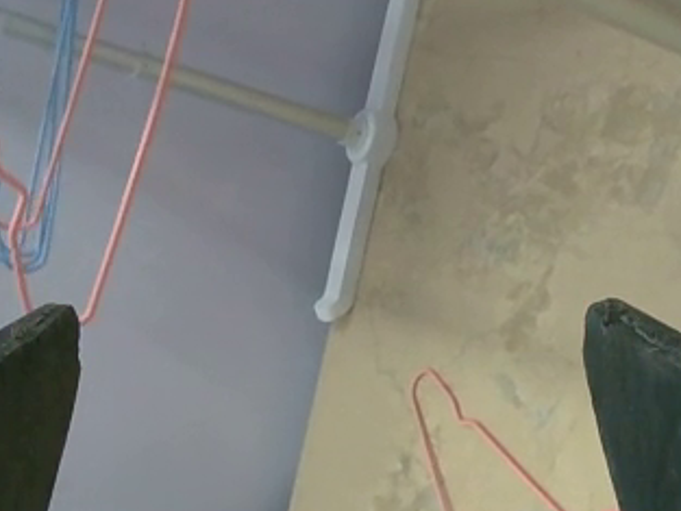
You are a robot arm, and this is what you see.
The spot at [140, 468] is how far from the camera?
About 86.6 centimeters.
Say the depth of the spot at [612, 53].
About 60.6 centimeters.
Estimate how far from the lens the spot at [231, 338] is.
About 89.2 centimeters.
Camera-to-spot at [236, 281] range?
About 88.6 centimeters.
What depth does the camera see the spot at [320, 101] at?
About 89.7 centimeters.
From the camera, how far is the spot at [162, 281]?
About 85.2 centimeters.
